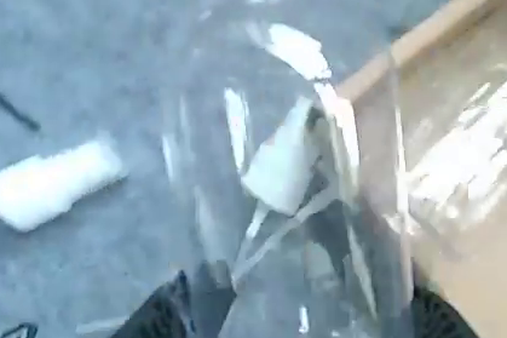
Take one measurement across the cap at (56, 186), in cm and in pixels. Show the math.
Physical span ≈ 2.0 cm
Edges: (42, 157), (68, 209)
Span in pixels = √((68 - 42)² + (209 - 157)²) = 58 px
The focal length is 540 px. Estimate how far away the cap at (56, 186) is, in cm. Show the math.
Depth = focal length × physical span / span in pixels = 540 × 2.0 / 58 = 18.6 cm
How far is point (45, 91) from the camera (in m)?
0.207
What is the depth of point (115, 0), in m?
0.205
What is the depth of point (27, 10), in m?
0.207
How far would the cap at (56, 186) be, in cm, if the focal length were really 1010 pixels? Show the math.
Depth = focal length × physical span / span in pixels = 1010 × 2.0 / 58 = 34.8 cm
